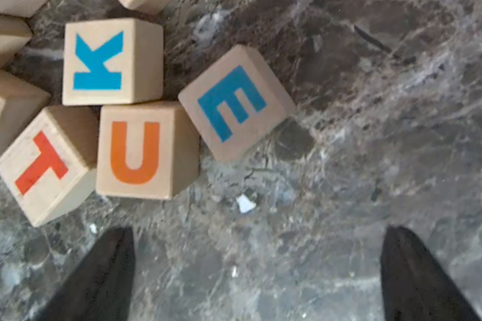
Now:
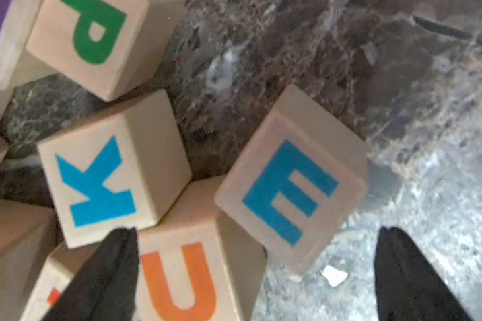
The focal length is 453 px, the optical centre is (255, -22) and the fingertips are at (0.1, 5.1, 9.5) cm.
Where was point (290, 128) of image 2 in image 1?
[245, 59]
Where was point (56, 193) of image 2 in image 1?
[68, 61]
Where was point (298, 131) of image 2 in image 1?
[250, 63]
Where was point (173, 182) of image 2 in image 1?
[150, 87]
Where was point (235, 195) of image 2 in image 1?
[194, 95]
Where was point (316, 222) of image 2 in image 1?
[243, 128]
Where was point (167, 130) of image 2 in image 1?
[156, 52]
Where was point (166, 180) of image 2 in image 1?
[146, 82]
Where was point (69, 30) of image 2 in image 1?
out of view
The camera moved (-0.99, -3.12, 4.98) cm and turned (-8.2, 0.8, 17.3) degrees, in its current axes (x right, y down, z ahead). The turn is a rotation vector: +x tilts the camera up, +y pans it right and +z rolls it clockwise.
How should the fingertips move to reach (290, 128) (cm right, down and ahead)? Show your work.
In image 1: (245, 59)
Lens distortion: small
Corrected for the turn = (245, 59) rotated by (8.2, -0.8, -17.3) degrees = (253, -5)
Disparity in y = -5 - 128 = -133 px
Pixels from centre = -5 - (-22) = 17 px
Depth = (focal length * move down - pixels from centre * move ahead) / disparity = (453 * (-3.12) - 17 * 4.98) / (-133) = (-1413.36 - 84.66) / (-133) = -1498.02 / (-133) = 11.3 cm
Right of the camera ≈ 0.9 cm
Down from the camera ≈ 3.5 cm
Offset = (right, down, depth) - fingertips = (0.9, 3.5, 11.3) - (0.1, 5.1, 9.5) = (0.8, -1.6, 1.8) cm
Between the fingers? no
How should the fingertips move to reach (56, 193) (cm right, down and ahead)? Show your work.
In image 1: (68, 61)
Lens distortion: small
Corrected for the turn = (68, 61) rotated by (8.2, -0.8, -17.3) degrees = (88, 48)
Disparity in y = 48 - 193 = -145 px
Pixels from centre = 48 - (-22) = 70 px
Depth = (focal length * move down - pixels from centre * move ahead) / disparity = (453 * (-3.12) - 70 * 4.98) / (-145) = (-1413.36 - 348.6) / (-145) = -1761.96 / (-145) = 12.2 cm
Right of the camera ≈ -5.3 cm
Down from the camera ≈ 5.3 cm
Offset = (right, down, depth) - fingertips = (-5.3, 5.3, 12.2) - (0.1, 5.1, 9.5) = (-5.4, 0.2, 2.7) cm
Between the fingers? no
